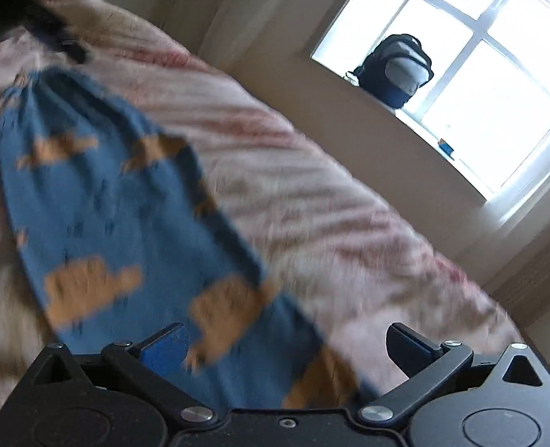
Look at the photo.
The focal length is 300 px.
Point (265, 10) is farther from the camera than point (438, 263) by 44 inches.
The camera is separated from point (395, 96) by 61 inches.
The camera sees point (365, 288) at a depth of 13 inches.
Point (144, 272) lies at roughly 8 inches from the camera.
